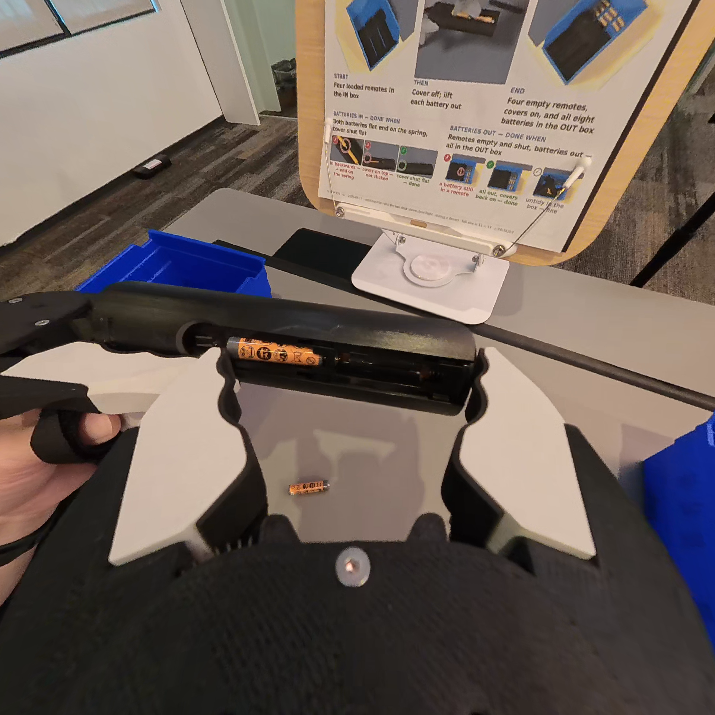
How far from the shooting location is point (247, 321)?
0.13 meters

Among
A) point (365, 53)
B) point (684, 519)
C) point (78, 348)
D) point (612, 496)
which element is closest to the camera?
point (612, 496)

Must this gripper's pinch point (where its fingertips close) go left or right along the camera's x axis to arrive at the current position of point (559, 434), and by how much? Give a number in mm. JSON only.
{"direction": "right", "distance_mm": 55}

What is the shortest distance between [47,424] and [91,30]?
128.06 inches

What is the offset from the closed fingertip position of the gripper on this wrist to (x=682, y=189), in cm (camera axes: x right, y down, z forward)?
(186.2, -95.5, 157.5)

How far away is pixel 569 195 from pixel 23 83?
3.04 m

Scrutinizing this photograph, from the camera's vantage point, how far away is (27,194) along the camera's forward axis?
6.399 feet

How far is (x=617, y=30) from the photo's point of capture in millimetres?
214

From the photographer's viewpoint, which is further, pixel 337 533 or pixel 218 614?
pixel 337 533

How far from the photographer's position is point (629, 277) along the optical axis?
1390mm

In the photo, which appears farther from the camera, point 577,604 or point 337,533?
point 337,533

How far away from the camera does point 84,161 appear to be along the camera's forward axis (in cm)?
213.7

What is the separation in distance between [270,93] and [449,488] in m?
3.86

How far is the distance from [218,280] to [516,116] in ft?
1.39

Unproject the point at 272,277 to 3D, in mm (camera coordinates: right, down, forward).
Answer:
(-147, -138, 521)

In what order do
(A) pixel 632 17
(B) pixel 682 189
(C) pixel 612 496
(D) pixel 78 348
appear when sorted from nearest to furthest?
(C) pixel 612 496 → (D) pixel 78 348 → (A) pixel 632 17 → (B) pixel 682 189

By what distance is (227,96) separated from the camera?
2.72 meters

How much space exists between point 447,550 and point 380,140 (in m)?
0.38

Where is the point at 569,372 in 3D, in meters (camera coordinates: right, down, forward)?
(0.268, 0.019, 0.379)

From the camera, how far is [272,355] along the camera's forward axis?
134mm

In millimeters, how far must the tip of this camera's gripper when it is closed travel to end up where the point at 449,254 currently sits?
426

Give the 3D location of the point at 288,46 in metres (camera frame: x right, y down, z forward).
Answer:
(-0.734, -3.286, 3.172)

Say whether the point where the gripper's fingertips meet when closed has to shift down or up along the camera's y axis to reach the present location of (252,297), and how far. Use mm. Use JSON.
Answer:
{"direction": "up", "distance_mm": 22}

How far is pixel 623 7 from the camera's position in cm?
20.7

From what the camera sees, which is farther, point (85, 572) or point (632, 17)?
point (632, 17)

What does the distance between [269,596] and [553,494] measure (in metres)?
0.06

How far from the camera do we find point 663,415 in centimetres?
34.1
